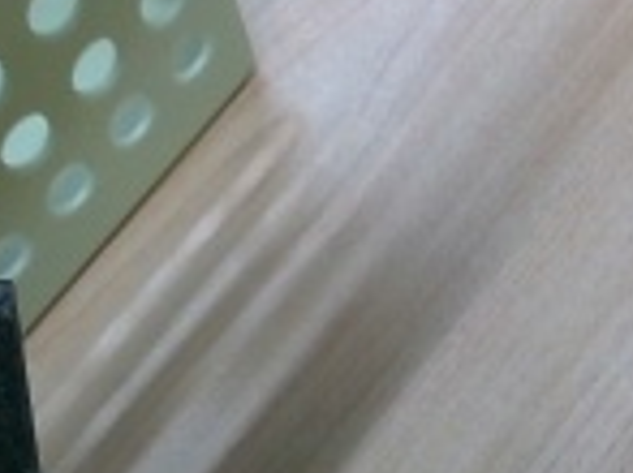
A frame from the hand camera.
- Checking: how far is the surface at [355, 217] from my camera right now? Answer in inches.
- 6.7 inches.
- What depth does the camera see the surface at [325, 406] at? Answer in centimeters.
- 15.7 centimeters.
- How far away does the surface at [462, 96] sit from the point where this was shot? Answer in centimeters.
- 17.5 centimeters.
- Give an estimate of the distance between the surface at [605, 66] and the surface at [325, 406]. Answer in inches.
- 3.2 inches.
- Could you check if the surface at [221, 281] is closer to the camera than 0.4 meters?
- Yes.
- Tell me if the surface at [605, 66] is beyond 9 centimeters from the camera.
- Yes.
